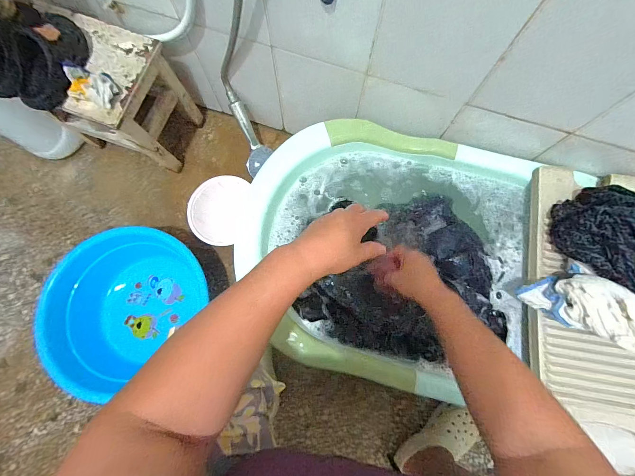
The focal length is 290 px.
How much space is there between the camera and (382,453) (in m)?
0.699

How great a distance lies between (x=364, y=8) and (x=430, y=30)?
0.360ft

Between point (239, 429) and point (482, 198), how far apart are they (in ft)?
2.020

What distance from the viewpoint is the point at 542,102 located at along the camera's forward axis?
51.3 cm

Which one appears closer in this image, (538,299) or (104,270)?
(538,299)

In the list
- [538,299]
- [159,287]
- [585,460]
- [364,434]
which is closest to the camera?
[585,460]

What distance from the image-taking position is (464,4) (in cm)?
41.0

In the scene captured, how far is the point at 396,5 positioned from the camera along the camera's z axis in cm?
43.2

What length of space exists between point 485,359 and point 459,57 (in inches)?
18.35

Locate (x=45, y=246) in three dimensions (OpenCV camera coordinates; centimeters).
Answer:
(-74.1, 2.3, 79.0)

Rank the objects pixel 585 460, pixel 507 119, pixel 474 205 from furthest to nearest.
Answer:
pixel 474 205
pixel 507 119
pixel 585 460

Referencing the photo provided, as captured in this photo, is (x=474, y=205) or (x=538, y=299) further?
(x=474, y=205)

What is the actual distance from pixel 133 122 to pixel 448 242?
715 mm

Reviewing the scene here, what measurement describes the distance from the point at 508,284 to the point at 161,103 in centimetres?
87.5

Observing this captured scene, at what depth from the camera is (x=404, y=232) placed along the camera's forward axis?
619 mm

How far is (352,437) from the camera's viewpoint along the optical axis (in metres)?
0.704

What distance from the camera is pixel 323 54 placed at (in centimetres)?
56.4

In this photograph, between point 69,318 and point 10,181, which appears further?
point 10,181

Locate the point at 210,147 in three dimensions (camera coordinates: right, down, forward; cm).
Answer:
(-31.4, -26.6, 85.0)

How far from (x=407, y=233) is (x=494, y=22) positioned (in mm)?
365

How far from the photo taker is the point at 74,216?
809mm

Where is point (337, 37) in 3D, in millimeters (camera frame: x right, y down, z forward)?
(35, -355, 513)

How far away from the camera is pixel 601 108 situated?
483mm
